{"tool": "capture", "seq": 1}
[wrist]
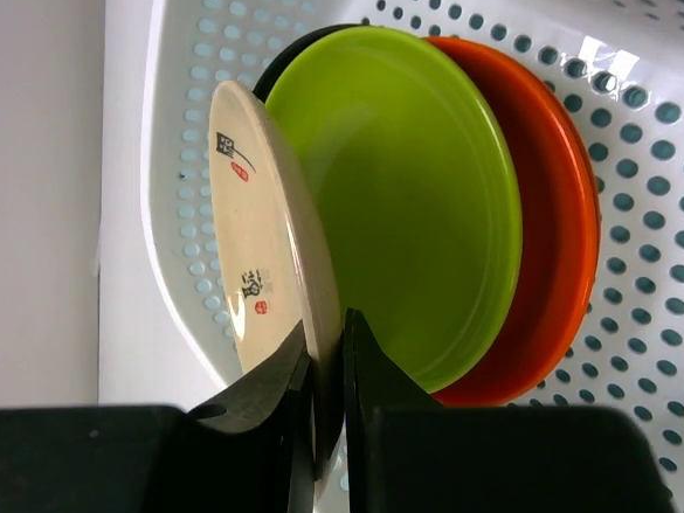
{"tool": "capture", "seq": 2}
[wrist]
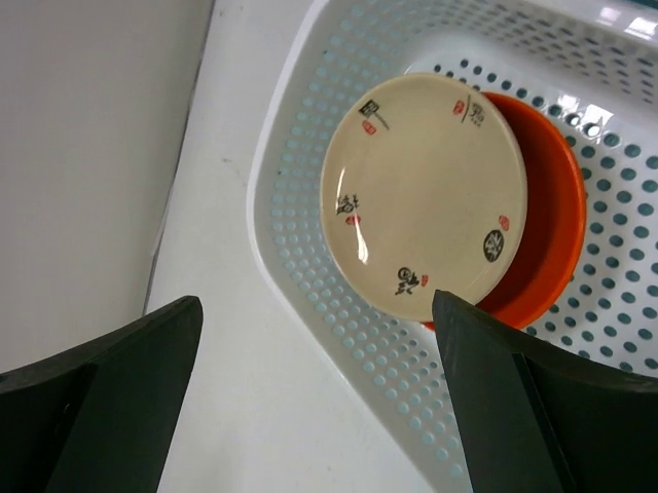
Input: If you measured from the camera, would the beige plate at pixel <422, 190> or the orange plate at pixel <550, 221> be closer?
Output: the orange plate
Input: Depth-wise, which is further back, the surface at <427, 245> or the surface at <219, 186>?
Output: the surface at <219, 186>
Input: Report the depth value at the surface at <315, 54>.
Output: 0.271 m
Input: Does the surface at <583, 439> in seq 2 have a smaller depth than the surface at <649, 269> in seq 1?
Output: yes
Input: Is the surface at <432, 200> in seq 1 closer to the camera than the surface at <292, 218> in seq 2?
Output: yes
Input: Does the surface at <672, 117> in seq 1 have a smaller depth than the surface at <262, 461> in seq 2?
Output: yes
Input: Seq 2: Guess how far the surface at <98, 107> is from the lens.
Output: 0.531 m
